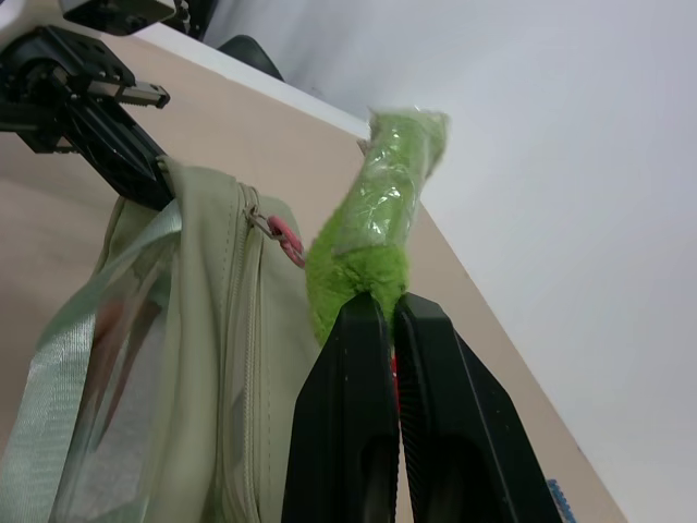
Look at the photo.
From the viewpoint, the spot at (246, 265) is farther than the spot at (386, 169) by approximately 4.6 centimeters.
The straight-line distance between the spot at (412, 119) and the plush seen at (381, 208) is 3.7 centimeters.
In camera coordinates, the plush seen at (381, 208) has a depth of 10.4 centimeters.
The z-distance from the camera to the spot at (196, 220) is 15.8 centimeters.
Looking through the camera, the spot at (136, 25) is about 20.4 centimeters away.
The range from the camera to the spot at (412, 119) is 12.4 centimeters.
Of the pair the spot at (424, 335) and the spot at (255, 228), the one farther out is the spot at (255, 228).
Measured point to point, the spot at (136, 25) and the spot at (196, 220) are 11.8 centimeters apart.
